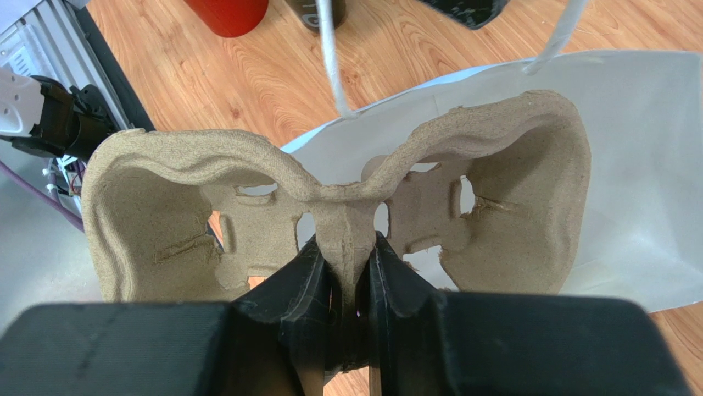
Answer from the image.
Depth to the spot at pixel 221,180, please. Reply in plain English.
Approximately 4.8 inches.
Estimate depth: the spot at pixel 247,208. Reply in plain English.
About 6.2 inches from the camera.
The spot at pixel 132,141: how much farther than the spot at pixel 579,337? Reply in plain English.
3.2 inches, approximately.
